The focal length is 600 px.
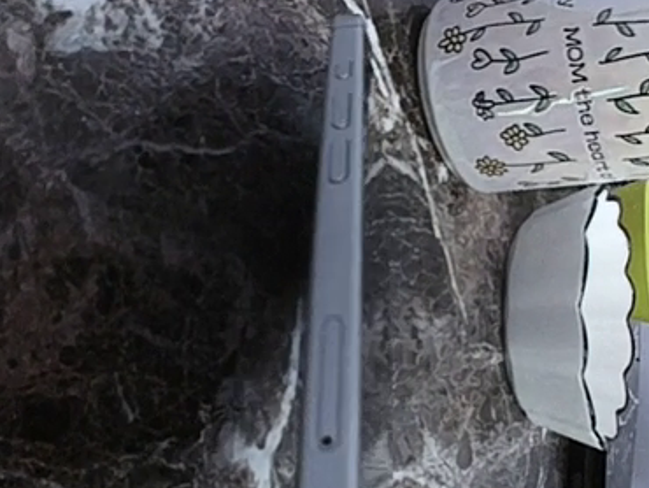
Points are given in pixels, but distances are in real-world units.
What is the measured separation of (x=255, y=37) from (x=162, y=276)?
0.229 feet

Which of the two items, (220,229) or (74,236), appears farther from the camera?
(220,229)

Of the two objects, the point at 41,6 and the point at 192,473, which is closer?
the point at 41,6

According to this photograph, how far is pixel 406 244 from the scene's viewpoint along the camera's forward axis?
20.9cm

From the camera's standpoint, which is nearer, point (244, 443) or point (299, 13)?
point (244, 443)

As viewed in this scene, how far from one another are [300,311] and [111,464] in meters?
0.07

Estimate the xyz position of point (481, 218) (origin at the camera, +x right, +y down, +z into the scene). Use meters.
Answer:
(0.070, -0.012, 0.264)

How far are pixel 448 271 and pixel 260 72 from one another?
11.7 cm

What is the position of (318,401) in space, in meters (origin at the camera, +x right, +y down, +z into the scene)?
(-0.001, 0.019, 0.071)

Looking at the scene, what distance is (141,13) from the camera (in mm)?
125

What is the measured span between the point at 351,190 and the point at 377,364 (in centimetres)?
11.1

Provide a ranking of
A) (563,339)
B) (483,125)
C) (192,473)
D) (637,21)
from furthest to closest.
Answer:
(563,339)
(483,125)
(637,21)
(192,473)

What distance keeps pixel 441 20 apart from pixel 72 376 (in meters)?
0.18

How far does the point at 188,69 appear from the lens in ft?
0.45

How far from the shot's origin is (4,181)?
0.10 m

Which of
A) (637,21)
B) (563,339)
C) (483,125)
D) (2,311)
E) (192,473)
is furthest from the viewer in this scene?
(563,339)

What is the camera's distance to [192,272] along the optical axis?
0.438 feet

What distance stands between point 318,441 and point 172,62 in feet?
0.32

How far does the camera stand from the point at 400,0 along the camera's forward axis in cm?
21.9

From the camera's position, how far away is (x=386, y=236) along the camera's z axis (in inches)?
7.87

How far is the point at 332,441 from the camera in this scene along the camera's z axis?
67mm

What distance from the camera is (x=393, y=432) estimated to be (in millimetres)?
196

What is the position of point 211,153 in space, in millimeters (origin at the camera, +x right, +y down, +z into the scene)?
(-27, -21, 141)
